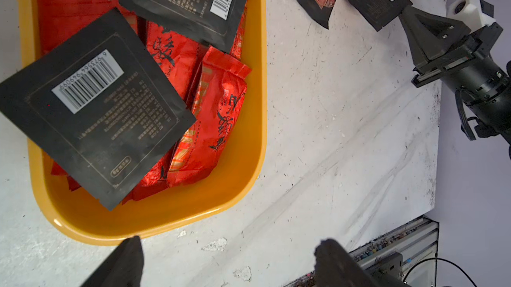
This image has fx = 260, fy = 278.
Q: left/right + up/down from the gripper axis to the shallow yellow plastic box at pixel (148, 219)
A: left 0.059 metres, down 0.062 metres
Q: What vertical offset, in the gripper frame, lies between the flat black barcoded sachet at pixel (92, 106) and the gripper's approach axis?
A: up 0.020 metres
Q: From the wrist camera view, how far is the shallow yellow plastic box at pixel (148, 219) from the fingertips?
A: around 0.110 metres
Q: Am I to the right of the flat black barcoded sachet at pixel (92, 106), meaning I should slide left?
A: yes
